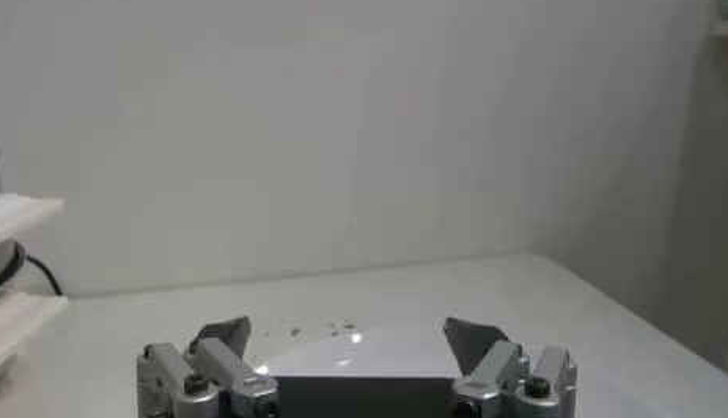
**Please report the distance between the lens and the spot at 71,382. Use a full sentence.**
The spot at 71,382 lies at roughly 451 mm from the camera.

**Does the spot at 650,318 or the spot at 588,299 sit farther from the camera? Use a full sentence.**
Ranking the spot at 650,318 and the spot at 588,299 by depth, the farther comes out as the spot at 650,318.

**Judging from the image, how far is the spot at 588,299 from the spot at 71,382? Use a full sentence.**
The spot at 588,299 and the spot at 71,382 sit about 526 mm from each other.

